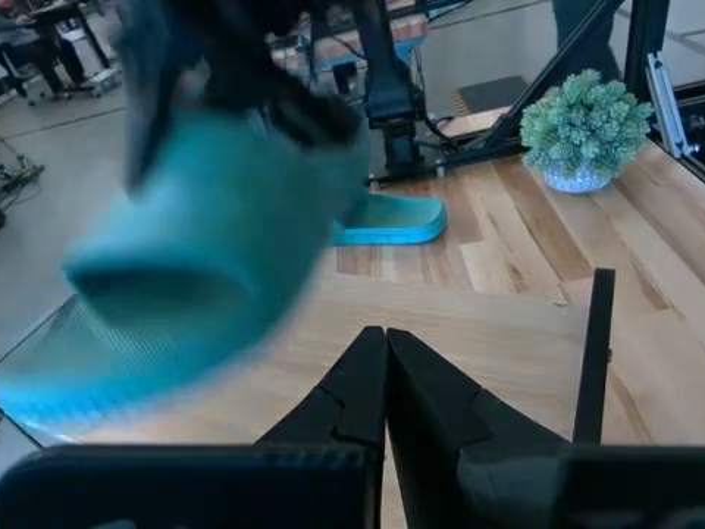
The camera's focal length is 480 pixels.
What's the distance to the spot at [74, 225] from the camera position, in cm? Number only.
312.1
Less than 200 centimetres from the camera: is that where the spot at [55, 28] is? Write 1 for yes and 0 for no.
0
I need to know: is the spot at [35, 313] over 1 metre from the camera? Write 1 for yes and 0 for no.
1
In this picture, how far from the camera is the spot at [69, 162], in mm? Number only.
4085
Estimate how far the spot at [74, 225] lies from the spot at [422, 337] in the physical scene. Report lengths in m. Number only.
3.395
